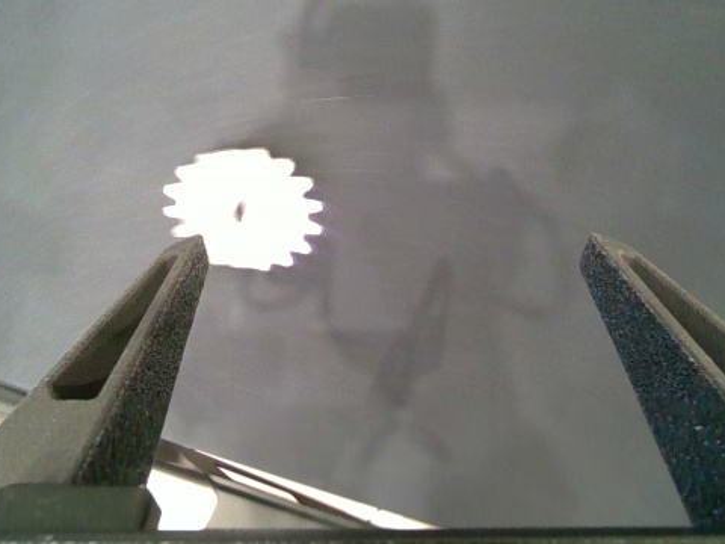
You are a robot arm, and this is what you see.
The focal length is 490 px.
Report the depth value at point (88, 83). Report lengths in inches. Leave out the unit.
7.9
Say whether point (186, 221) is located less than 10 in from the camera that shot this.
yes
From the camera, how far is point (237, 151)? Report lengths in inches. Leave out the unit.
8.0
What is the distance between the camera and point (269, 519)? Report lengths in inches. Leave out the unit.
14.5
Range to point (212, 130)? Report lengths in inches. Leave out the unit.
8.2
